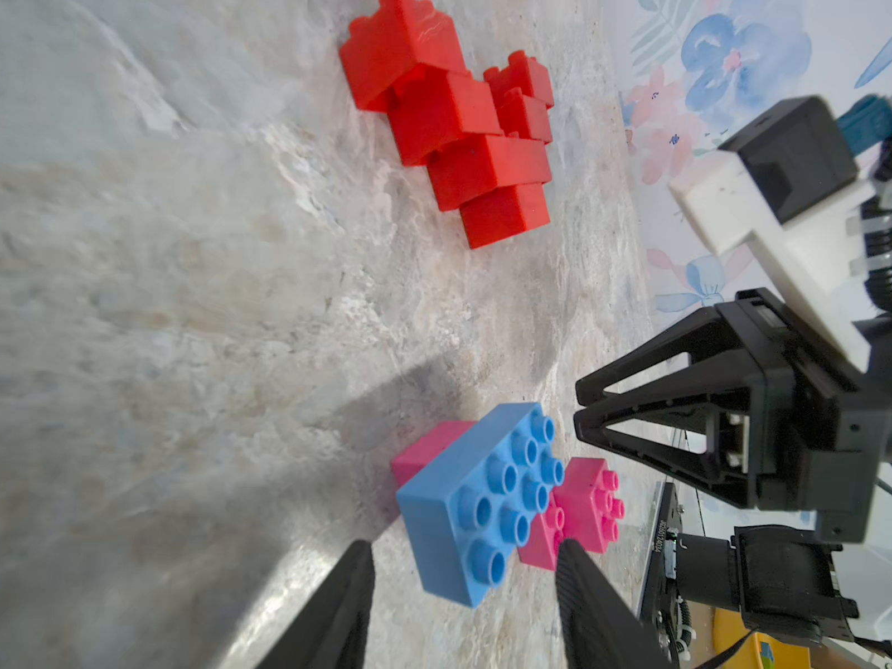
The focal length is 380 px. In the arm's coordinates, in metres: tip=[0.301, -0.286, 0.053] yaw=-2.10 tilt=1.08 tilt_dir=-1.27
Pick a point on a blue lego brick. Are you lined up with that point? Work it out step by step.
Blue lego brick: pixel (479, 505)
Where the gripper would land if it went straight down: (467, 552)
Gap right in the picture ≈ 0.003 m
Gap up in the picture ≈ 0.010 m
Picture right, in the arm's axes = (cos(yaw), sin(yaw)) = (cos(-2.10), sin(-2.10)) = (-0.505, -0.863)
Picture up, in the arm's axes = (-sin(yaw), cos(yaw)) = (0.863, -0.505)
Move = gap right × picture right + gap up × picture up = 0.003 × (-0.505, -0.863) + 0.010 × (0.863, -0.505) = (0.007, -0.008) m
New position = tip + move = (0.301, -0.286) + (0.007, -0.008) = (0.308, -0.294) m
Length of the move = √(0.007² + (-0.008)²) = 0.011 m
Lined up (within 0.02 m)? 0.011 < 0.02, so yes
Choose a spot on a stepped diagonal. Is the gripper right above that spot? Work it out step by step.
Stepped diagonal: pixel (459, 134)
Where the gripper would land if it went straight down: (467, 552)
Gap right in the picture ≈ 0.007 m (as if seen from straight overhead; perspective puts the point's pixel left of the landing spot)
Gap up in the picture ≈ 0.125 m
Picture right, in the arm's axes = (cos(yaw), sin(yaw)) = (cos(-2.10), sin(-2.10)) = (-0.505, -0.863)
Picture up, in the arm's axes = (-sin(yaw), cos(yaw)) = (0.863, -0.505)
Move = gap right × picture right + gap up × picture up = 0.007 × (-0.505, -0.863) + 0.125 × (0.863, -0.505) = (0.104, -0.069) m
New position = tip + move = (0.301, -0.286) + (0.104, -0.069) = (0.405, -0.355) m
Length of the move = √(0.104² + (-0.069)²) = 0.125 m
Lined up (within 0.02 m)? 0.125 ≥ 0.02, so no
